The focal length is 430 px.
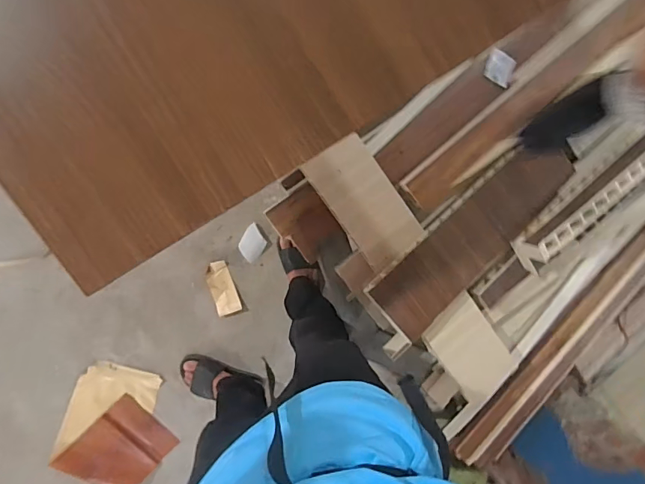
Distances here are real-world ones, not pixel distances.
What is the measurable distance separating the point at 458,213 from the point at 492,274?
7.85 inches

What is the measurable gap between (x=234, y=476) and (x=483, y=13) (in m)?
0.60

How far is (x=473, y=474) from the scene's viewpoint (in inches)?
45.40

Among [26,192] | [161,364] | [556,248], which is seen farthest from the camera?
[161,364]

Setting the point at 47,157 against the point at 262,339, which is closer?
the point at 47,157

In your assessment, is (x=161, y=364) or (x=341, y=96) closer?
(x=341, y=96)

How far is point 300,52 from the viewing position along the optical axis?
479 millimetres

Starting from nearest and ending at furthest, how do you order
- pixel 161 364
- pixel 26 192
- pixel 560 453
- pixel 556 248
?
pixel 26 192 → pixel 556 248 → pixel 560 453 → pixel 161 364

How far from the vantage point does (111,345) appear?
1324 mm

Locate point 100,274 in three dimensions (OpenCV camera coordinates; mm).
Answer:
(-230, 32, 480)

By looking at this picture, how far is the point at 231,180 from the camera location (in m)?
0.49

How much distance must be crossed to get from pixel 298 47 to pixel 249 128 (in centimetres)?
10.6

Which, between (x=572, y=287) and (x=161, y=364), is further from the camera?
(x=161, y=364)

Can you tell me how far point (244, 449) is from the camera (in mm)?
522

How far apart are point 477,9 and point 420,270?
528mm

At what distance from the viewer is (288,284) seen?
134.1cm

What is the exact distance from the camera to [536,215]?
0.98m

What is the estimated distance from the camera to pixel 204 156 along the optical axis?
19.16 inches

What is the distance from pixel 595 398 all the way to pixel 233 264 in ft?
4.49

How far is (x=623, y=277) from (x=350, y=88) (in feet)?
3.70

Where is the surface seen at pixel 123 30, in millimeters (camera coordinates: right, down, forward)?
(-205, -223, 464)

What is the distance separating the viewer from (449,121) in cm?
100.9

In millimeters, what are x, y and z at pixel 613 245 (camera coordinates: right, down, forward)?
(764, 7, 1077)
